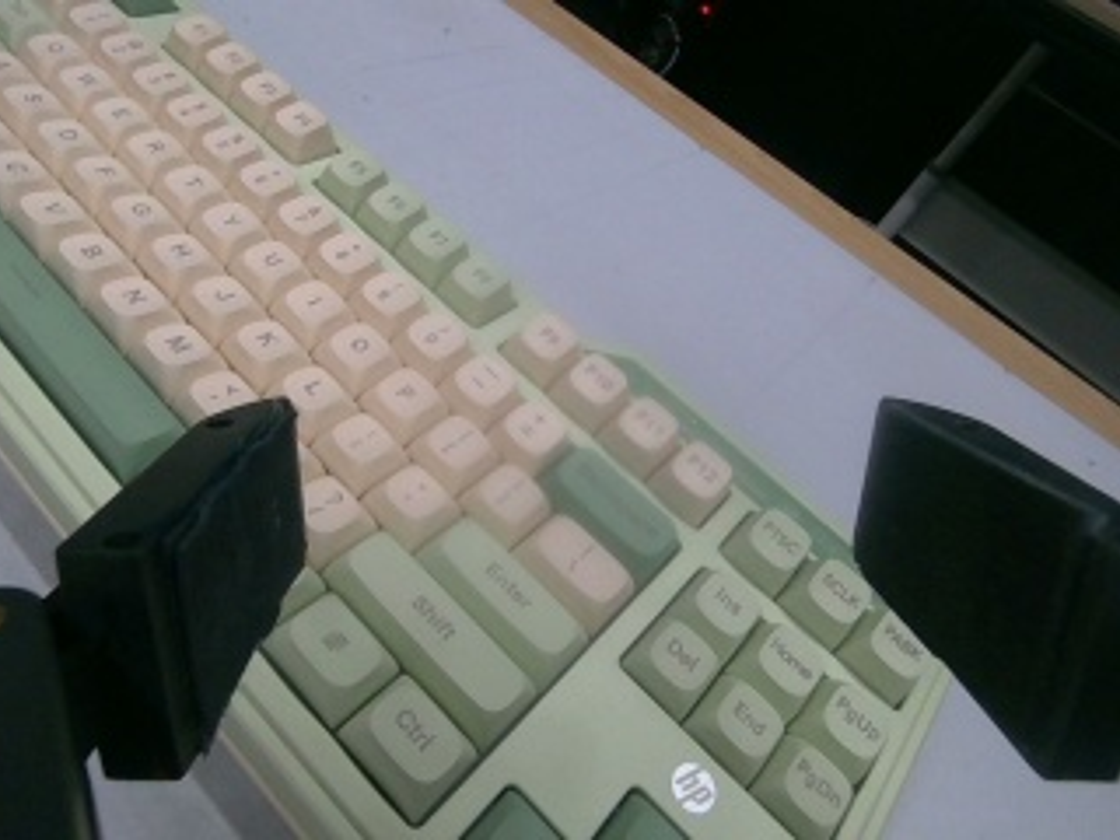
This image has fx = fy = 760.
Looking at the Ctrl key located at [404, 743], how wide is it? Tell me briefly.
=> Approximately 2.1 cm.
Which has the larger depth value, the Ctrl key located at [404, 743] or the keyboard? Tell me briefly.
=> Looks like the keyboard.
